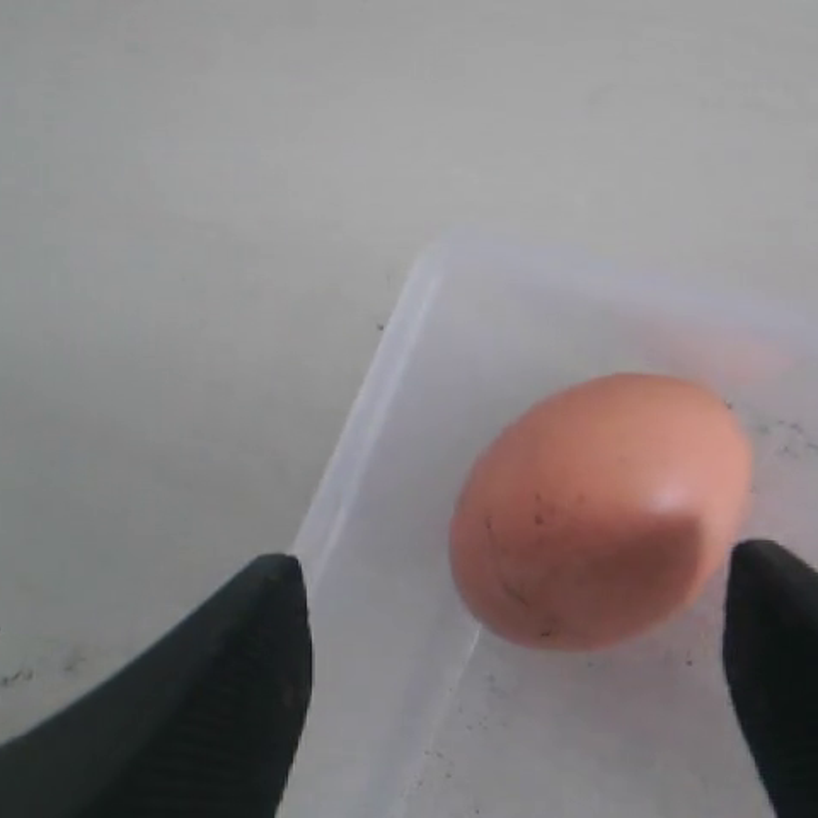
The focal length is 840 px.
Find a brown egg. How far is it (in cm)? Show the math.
Position in the image: (599, 512)
Endpoints: (457, 583), (745, 439)
Size in the image = √((745 - 457)² + (583 - 439)²) = 322 px
Real size ≈ 5.7 cm
Distance = focal length × real size / size in the image = 840 × 5.7 / 322 = 14.9 cm
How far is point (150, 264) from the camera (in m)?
0.279
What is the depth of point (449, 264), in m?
0.223
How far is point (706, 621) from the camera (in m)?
0.166
